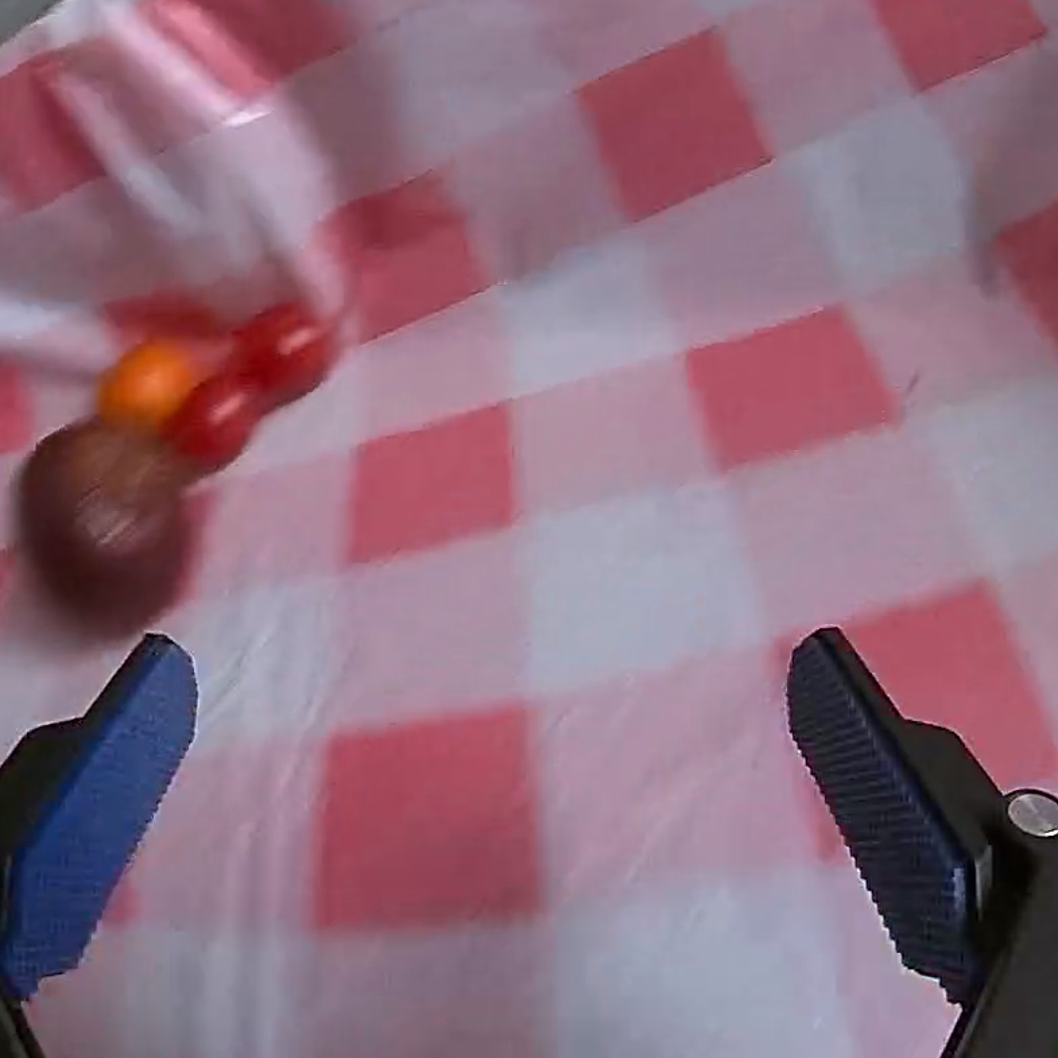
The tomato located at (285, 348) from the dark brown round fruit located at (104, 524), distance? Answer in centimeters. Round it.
10

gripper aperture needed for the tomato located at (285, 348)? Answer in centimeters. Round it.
4

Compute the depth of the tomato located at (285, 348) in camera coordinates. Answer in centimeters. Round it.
30

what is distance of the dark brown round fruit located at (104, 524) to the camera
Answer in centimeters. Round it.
23

